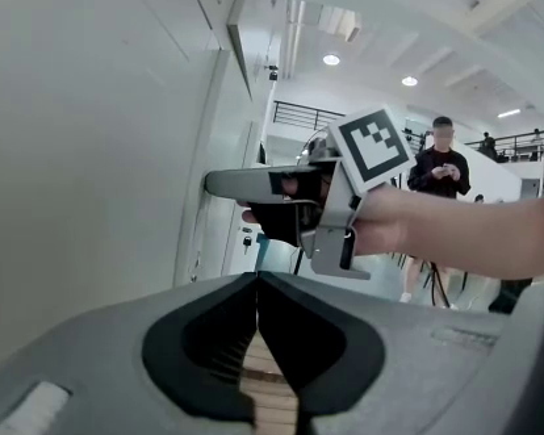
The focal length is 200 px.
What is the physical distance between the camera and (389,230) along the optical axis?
0.181 meters

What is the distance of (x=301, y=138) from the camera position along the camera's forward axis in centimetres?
606.2

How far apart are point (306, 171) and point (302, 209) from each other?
0.157ft

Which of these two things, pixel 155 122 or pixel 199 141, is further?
pixel 199 141

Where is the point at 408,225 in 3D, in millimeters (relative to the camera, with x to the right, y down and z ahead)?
(132, 12, 176)

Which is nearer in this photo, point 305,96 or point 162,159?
point 162,159

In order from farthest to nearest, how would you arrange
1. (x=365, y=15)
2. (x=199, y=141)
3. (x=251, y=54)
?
(x=365, y=15) > (x=251, y=54) > (x=199, y=141)

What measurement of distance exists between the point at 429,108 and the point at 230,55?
732.8 cm

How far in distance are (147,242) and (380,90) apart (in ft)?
23.252

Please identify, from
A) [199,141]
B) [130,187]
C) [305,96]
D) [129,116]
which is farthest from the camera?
[305,96]

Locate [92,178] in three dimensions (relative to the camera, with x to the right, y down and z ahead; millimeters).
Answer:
(-84, -15, 72)

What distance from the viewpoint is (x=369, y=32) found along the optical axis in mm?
3075

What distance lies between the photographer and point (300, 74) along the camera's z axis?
17.271ft

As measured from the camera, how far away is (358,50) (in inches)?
150.98

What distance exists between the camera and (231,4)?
0.137m

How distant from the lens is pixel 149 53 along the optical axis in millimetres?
74

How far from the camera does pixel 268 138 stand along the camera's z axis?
6.154 m

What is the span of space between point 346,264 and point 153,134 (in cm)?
19.8

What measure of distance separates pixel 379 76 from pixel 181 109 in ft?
22.536

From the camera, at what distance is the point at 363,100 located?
519.5 centimetres

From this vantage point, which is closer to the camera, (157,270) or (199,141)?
(157,270)

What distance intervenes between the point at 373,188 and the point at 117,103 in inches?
7.50

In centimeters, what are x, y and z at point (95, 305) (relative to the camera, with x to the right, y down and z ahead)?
(-10.0, 5.7, 9.0)
